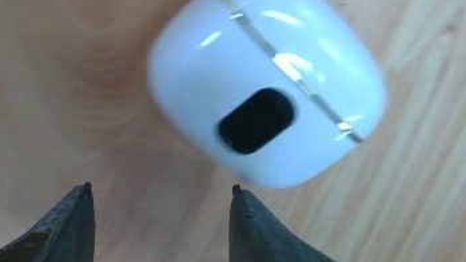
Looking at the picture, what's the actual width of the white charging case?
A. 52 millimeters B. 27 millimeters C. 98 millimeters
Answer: A
